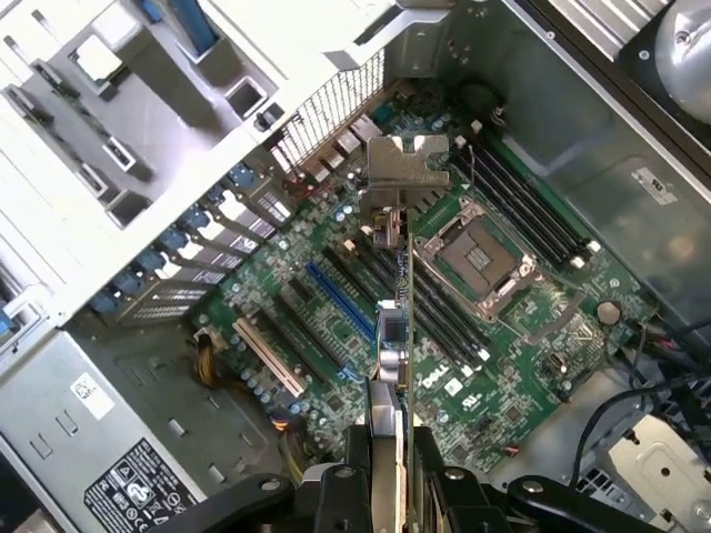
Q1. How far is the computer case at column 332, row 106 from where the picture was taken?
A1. Around 12.2 inches.

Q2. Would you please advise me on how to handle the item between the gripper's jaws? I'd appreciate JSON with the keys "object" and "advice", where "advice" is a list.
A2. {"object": "circuit card with a metal bracket", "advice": ["hold it by its edges or bracket", "avoid touching the contacts", "discharge static electricity first", "line it up with its slot before pressing gently and evenly"]}

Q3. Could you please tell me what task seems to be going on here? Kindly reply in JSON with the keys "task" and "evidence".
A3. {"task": "installing or removing an expansion card in an open desktop computer", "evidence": "the gripper holds a circuit card with a metal bracket above the motherboard"}

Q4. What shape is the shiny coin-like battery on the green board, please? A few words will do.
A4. Round and flat, like a disc

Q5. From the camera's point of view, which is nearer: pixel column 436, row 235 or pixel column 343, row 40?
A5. Pixel column 343, row 40.

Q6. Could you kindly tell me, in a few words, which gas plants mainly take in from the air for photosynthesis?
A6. Carbon dioxide

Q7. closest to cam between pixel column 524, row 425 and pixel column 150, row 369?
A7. Pixel column 150, row 369.

